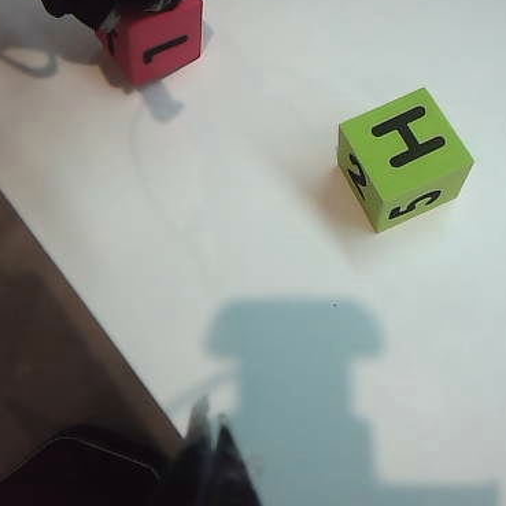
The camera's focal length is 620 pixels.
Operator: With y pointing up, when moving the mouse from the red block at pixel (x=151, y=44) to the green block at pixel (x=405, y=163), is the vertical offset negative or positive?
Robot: Negative.
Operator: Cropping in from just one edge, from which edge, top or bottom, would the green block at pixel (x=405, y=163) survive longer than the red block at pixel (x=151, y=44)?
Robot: Top.
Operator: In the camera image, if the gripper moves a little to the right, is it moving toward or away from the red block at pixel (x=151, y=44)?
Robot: Away from.
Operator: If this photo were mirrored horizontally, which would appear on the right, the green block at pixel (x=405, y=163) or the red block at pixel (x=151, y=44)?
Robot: The red block.
